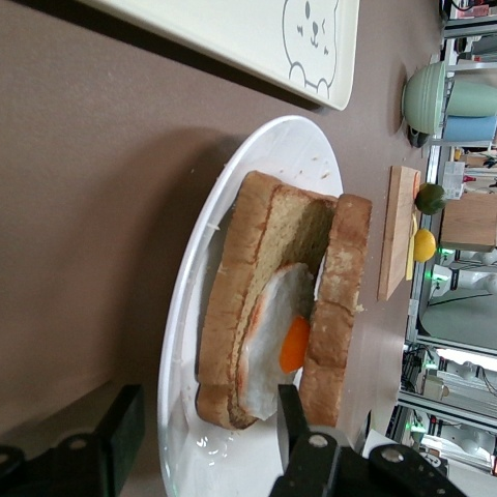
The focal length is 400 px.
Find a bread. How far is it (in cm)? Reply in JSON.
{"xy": [281, 222], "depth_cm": 18.7}
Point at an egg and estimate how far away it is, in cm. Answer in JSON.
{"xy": [284, 304], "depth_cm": 20.7}
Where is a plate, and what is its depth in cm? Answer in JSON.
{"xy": [207, 460], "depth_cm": 21.0}
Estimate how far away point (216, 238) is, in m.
0.189
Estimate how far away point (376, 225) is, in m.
0.633
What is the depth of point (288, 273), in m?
0.206
